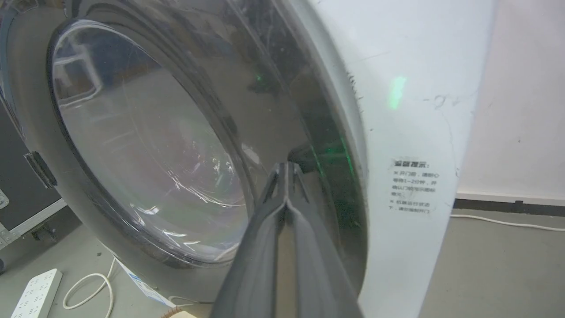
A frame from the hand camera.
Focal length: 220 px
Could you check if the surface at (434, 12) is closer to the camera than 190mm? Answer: Yes
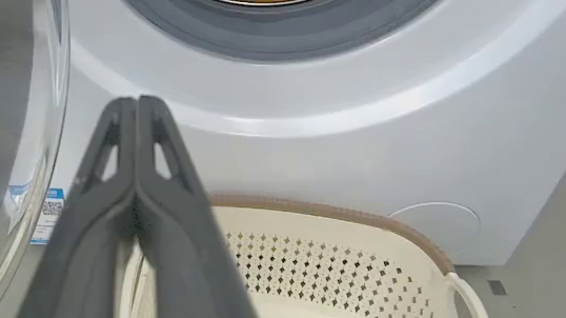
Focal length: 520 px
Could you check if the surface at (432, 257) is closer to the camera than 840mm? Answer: Yes
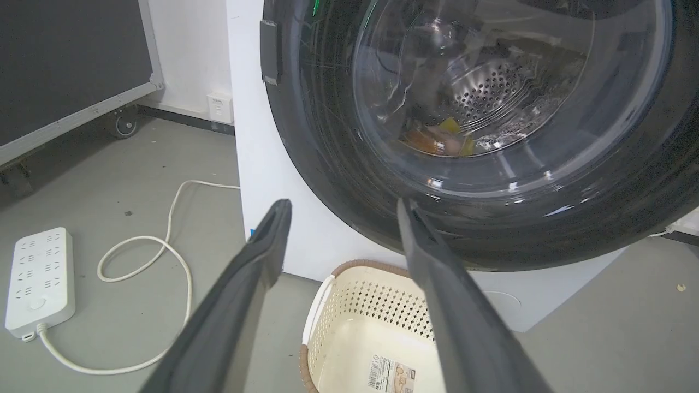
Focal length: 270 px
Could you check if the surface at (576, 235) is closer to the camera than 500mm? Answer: Yes
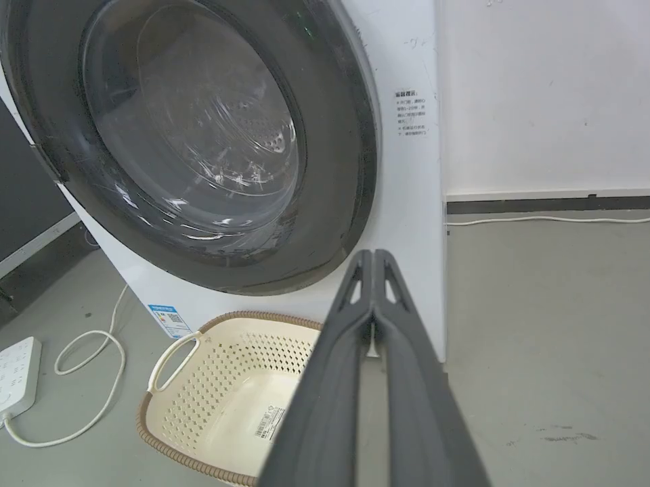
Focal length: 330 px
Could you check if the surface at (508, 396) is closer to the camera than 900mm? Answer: Yes
